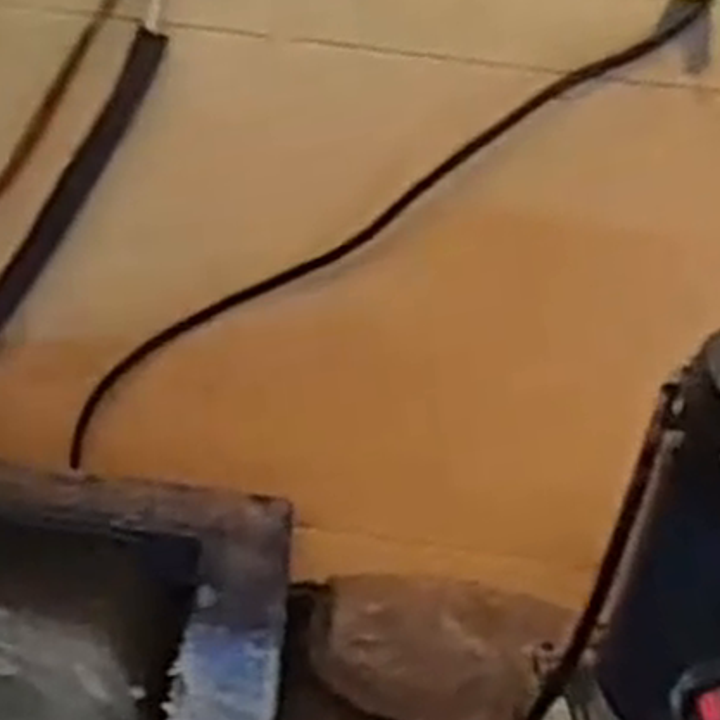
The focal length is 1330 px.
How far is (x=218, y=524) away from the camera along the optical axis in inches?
25.74

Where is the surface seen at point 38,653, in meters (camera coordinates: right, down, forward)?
(-0.140, 0.128, 0.572)

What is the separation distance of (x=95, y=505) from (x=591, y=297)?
0.260m

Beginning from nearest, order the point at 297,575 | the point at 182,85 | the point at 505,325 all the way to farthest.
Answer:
the point at 182,85, the point at 505,325, the point at 297,575

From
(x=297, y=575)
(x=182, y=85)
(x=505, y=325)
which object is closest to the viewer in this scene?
(x=182, y=85)

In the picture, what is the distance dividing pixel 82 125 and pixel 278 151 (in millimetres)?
88

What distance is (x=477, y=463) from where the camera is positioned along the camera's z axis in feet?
2.229

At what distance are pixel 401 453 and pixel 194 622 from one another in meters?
0.152

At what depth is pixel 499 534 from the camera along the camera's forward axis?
69.2cm

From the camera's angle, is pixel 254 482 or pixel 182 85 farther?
pixel 254 482

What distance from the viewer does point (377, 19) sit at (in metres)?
0.565

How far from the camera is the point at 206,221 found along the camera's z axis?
612mm

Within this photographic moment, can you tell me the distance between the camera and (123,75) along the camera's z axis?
1.876 feet

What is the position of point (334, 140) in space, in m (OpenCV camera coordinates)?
(-0.012, -0.097, 0.592)

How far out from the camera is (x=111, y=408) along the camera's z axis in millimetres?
673

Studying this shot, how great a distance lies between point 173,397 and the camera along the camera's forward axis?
673mm

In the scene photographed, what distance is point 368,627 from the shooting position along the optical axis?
66.0cm

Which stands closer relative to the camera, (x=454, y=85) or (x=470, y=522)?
(x=454, y=85)

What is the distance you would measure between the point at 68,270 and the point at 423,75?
0.617 feet

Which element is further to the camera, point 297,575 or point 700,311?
point 297,575

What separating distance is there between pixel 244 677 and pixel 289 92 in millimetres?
253

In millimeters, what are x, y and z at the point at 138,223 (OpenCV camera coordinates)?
(-102, -63, 610)

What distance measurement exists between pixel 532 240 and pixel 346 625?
8.29 inches
